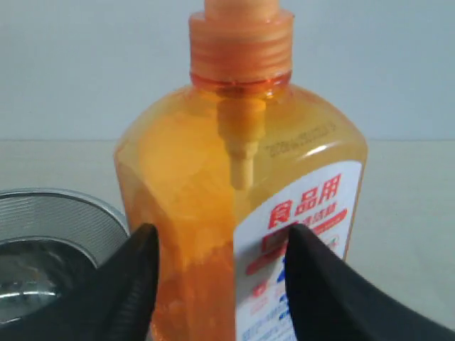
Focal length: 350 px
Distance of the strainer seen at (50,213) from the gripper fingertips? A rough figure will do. It's 22 cm.
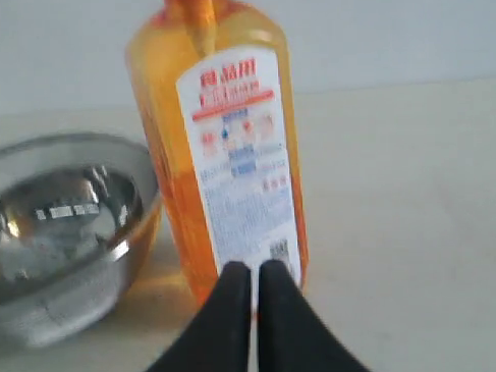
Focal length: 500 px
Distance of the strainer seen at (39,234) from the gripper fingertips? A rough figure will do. It's 35 cm.
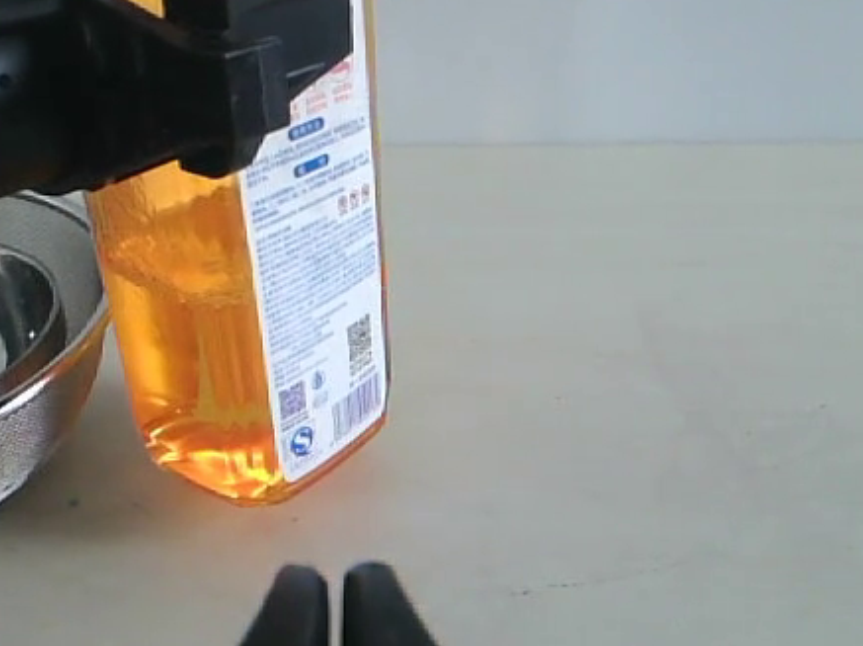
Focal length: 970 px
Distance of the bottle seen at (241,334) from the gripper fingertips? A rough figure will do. It's 18 cm.
